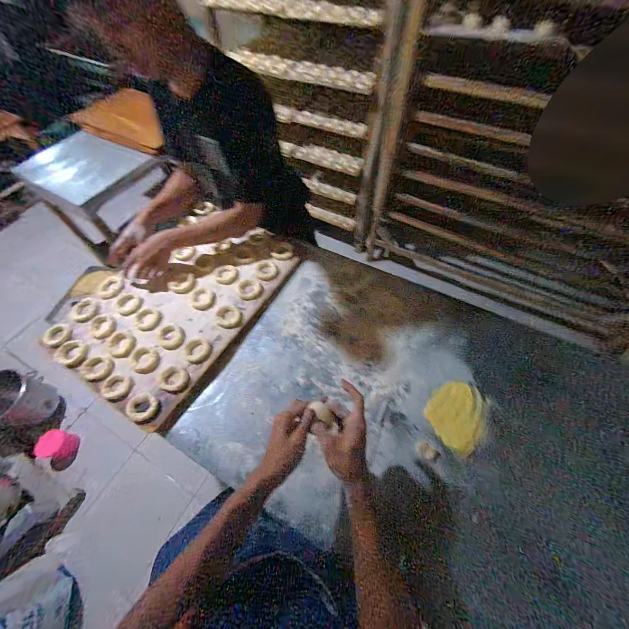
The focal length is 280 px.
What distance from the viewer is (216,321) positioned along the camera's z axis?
0.71 m

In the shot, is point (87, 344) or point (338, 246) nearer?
point (87, 344)

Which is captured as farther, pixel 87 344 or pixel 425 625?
pixel 87 344

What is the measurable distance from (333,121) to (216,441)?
1.56m

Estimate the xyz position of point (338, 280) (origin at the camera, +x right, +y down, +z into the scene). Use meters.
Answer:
(0.069, -0.097, 0.778)

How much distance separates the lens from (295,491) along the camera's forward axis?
1.741 feet

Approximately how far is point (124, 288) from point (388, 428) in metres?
0.76

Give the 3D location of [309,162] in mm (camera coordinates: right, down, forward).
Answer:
(-26, -890, 1622)

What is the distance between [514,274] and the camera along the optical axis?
3.974 feet

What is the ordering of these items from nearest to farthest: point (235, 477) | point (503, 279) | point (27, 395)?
point (235, 477) < point (503, 279) < point (27, 395)

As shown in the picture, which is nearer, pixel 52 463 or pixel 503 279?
pixel 503 279

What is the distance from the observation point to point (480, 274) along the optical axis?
4.484 feet

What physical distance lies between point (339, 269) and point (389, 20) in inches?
43.81

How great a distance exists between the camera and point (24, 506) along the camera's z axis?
1.22m

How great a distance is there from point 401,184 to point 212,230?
1168mm

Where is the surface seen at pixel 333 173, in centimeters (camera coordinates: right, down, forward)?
(11.3, -83.0, 163.0)

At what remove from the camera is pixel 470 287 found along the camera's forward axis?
1361mm

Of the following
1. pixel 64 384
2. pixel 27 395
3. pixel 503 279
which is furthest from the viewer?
pixel 64 384

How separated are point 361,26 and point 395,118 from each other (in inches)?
14.87

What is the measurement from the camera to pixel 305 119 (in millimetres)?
1467

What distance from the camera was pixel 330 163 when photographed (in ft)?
5.11

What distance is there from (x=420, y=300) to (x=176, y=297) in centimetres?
64.5

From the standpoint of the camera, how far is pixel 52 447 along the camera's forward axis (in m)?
1.47
